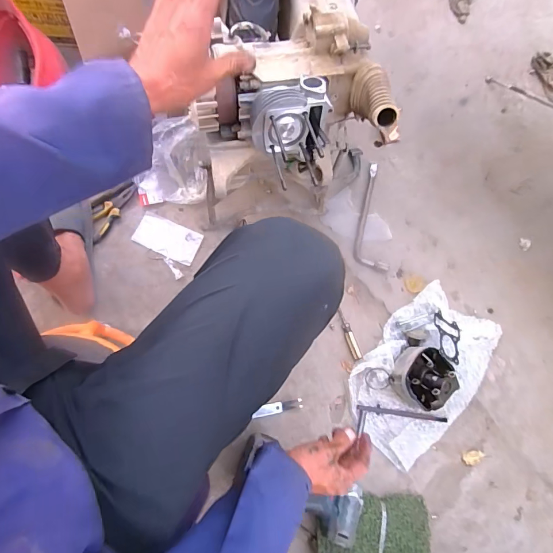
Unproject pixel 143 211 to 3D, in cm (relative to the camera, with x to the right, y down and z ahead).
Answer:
(-29.7, -14.3, 81.4)

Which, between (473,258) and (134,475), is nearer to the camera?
(134,475)

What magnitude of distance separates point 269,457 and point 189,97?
438mm

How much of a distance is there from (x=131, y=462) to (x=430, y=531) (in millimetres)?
644

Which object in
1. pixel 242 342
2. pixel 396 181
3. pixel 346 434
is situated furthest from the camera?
pixel 396 181

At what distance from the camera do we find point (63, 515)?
25.7 centimetres

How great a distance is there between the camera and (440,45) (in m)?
1.032

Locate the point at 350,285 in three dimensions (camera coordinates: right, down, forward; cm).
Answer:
(16.2, 2.3, 84.3)

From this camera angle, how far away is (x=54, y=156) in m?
0.351

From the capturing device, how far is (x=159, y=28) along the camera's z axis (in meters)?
0.367

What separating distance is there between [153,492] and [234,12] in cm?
71.7

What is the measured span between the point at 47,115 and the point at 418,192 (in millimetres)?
811

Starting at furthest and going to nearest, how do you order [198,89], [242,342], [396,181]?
1. [396,181]
2. [198,89]
3. [242,342]

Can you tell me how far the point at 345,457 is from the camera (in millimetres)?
542

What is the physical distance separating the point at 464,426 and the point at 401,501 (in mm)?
210

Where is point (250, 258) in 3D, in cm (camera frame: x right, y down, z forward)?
(-2.4, -1.5, 33.1)

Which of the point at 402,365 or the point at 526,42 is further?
the point at 526,42

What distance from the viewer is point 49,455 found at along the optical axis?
0.944ft

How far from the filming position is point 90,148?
0.368m

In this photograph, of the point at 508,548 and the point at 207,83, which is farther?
the point at 508,548

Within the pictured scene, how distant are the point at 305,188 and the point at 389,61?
18.60 inches

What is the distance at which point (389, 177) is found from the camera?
0.921 meters

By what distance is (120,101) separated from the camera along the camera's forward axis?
360 mm
